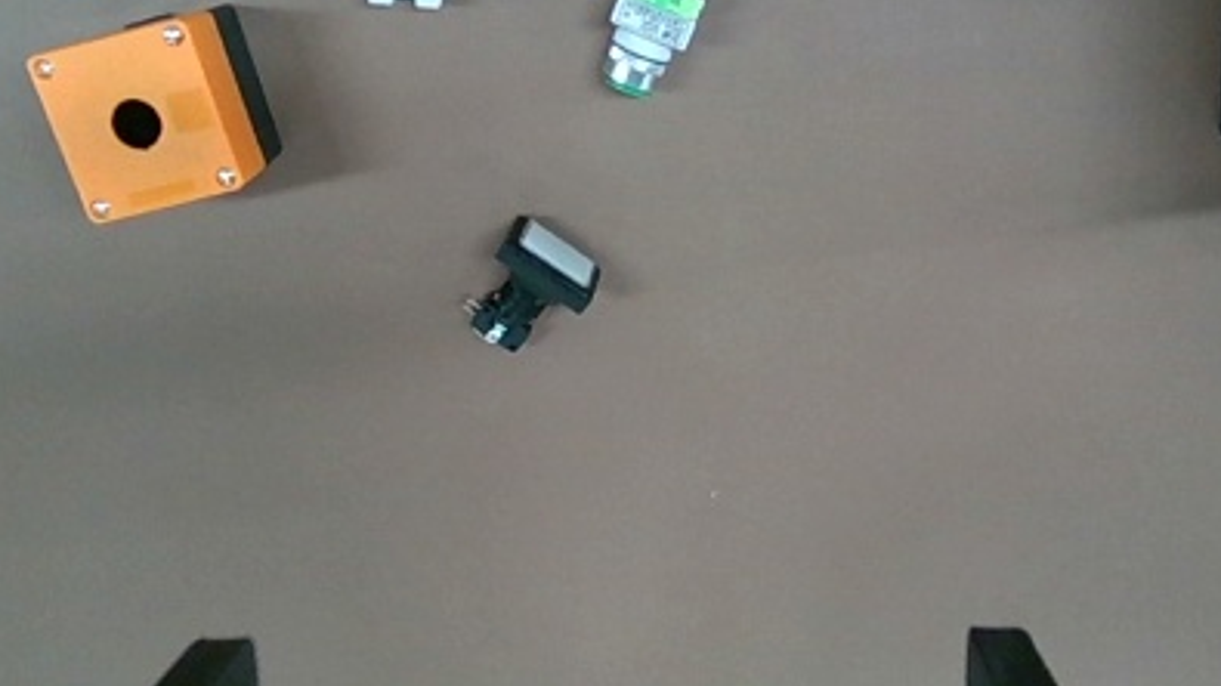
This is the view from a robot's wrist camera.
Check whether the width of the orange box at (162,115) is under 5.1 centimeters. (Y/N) N.
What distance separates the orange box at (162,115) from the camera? 51.4 centimeters.
